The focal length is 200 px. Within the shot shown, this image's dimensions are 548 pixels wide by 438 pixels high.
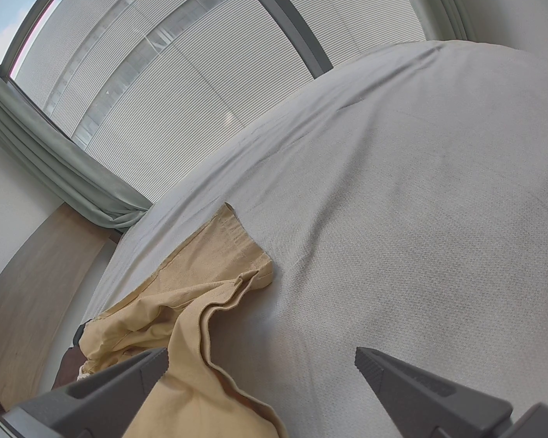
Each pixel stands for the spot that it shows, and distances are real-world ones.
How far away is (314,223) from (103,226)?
138.3 centimetres

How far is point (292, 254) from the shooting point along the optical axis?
20.4cm

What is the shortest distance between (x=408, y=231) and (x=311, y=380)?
136mm

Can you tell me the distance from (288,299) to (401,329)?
0.10 meters

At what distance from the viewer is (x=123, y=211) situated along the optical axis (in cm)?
109.5

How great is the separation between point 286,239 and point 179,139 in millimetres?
1139

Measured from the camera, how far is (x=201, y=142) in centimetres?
112.0

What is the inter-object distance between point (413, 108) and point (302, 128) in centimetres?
24.4

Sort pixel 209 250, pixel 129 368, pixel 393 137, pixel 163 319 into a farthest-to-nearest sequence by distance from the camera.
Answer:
pixel 209 250
pixel 393 137
pixel 163 319
pixel 129 368

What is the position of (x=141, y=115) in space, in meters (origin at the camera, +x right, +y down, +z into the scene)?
(-0.734, -0.618, 0.960)

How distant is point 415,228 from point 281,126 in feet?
1.68

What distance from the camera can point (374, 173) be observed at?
217 mm

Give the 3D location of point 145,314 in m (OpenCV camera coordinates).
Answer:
(-0.141, 0.100, 0.178)

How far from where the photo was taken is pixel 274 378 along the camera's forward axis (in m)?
0.12

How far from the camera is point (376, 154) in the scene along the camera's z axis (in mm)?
239

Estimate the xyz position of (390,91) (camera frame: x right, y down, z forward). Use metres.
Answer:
(0.236, -0.264, 0.349)

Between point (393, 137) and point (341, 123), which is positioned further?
point (341, 123)

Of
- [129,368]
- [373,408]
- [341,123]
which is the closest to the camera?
[129,368]

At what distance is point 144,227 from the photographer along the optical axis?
864 millimetres

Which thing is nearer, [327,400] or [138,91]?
[327,400]

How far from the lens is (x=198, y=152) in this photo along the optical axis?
114.6cm

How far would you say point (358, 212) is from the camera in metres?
0.19

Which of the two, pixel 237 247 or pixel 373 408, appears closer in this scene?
pixel 373 408
